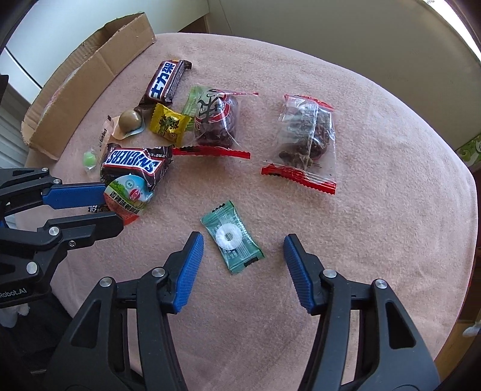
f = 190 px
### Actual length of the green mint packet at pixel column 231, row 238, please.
4.5 cm

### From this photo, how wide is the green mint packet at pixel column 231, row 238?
2.2 cm

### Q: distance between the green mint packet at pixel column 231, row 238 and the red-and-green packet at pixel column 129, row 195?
8.0 cm

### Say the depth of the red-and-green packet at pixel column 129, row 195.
11.7 cm

